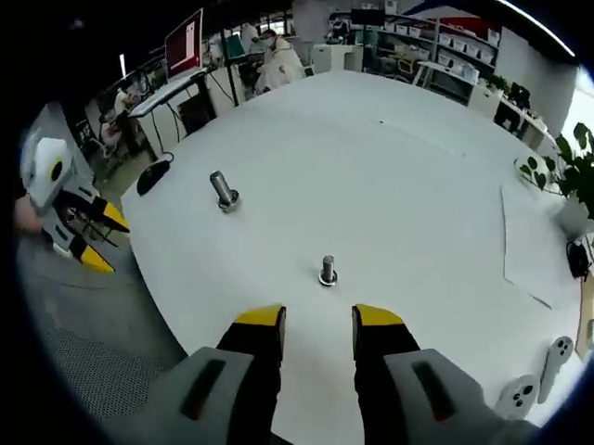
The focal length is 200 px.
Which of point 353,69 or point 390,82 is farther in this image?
point 353,69

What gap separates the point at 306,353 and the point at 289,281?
86 mm

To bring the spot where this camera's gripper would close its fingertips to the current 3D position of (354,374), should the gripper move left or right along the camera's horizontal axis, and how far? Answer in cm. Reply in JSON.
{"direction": "right", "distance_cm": 3.2}

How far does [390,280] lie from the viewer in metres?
0.210

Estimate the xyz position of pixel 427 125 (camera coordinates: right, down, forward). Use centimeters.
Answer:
(32.3, -26.7, 42.9)

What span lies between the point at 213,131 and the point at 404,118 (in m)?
0.546

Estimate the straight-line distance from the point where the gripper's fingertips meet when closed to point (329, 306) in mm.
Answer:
81

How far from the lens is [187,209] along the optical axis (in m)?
0.302

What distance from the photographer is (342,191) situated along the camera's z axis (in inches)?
11.61

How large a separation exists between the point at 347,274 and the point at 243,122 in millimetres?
490

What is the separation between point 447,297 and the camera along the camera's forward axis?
18.6cm

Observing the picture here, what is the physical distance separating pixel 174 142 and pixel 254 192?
6.679 feet

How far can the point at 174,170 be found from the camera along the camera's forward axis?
389 millimetres

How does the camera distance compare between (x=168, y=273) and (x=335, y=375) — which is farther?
(x=168, y=273)

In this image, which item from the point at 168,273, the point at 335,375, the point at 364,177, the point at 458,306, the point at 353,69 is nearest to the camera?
the point at 335,375

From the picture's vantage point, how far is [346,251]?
0.237 metres

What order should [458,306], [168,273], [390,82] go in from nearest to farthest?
1. [458,306]
2. [168,273]
3. [390,82]

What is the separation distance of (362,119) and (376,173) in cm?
22.1

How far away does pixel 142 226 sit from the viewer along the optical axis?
0.954 ft

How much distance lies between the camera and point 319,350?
17.1 centimetres

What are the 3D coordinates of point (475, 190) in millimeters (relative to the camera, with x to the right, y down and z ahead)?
(324, -61, 282)

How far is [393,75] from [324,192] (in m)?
4.881

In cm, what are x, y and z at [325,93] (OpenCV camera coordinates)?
(4.9, -45.2, 58.4)

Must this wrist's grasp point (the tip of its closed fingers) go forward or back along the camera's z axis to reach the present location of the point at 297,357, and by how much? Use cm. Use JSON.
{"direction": "forward", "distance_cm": 4.0}

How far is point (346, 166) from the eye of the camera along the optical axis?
12.96 inches

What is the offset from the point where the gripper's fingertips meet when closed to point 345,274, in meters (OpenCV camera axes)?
(0.029, 0.007, 0.092)

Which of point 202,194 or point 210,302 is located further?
point 202,194
